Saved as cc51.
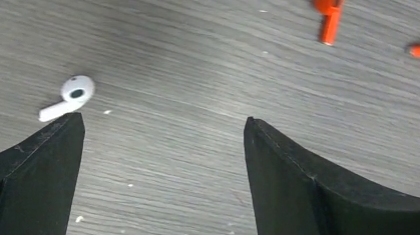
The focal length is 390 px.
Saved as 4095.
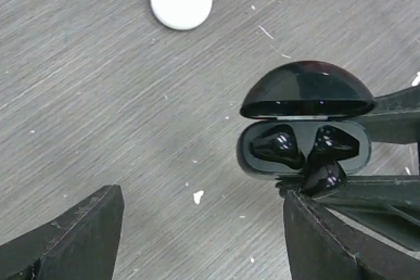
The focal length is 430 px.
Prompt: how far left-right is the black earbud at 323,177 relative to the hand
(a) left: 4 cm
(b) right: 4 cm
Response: (b) right: 4 cm

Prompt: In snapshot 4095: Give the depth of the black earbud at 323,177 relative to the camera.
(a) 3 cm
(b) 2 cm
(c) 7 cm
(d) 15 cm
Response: (d) 15 cm

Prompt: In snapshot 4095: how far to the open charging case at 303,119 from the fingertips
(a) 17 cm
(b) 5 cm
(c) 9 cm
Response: (b) 5 cm

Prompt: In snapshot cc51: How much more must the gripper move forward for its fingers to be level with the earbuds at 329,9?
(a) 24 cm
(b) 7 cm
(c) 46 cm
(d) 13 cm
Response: (b) 7 cm

